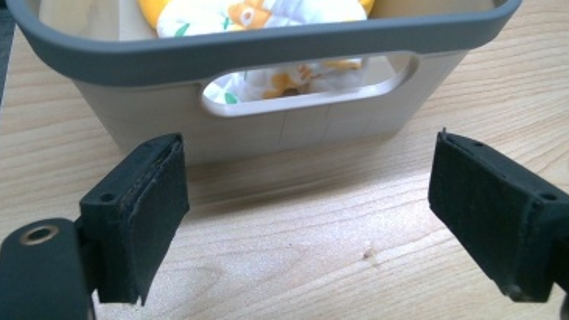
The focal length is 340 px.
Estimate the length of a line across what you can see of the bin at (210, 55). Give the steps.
Real size ≈ 15.7 cm
Edge pixels: (39, 55), (464, 55)
Size in pixels = 464 - 39 = 425 px
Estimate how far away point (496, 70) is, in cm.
24.5
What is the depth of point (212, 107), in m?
0.128
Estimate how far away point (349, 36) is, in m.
0.111
